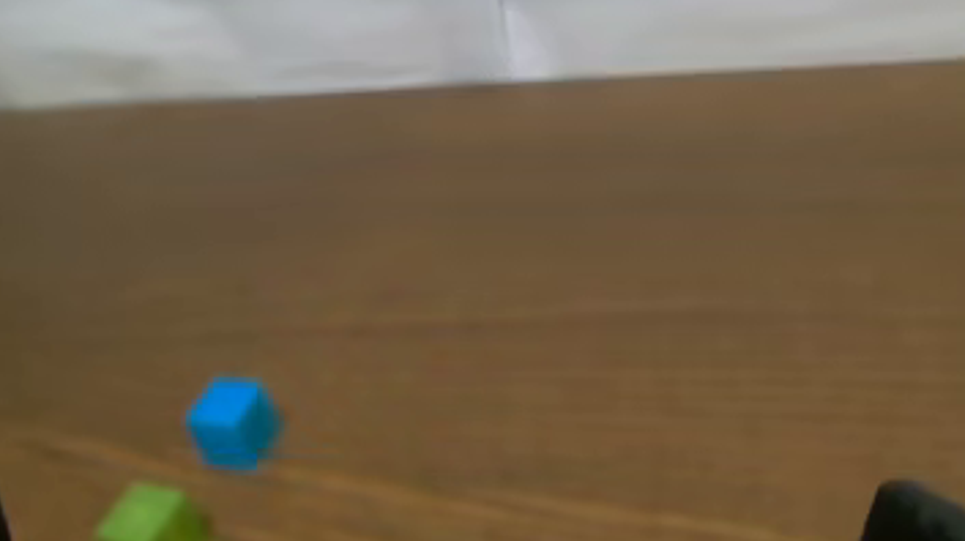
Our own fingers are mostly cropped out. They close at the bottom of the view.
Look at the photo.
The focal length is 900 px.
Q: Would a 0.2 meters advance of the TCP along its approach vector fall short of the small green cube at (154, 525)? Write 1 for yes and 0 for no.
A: 0
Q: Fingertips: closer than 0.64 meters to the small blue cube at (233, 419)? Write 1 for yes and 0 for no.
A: 1
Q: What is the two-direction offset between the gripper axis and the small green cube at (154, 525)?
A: 0.106 meters left / 0.175 meters down
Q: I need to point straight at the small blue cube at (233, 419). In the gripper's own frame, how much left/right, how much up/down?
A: 0.086 meters left / 0.167 meters down
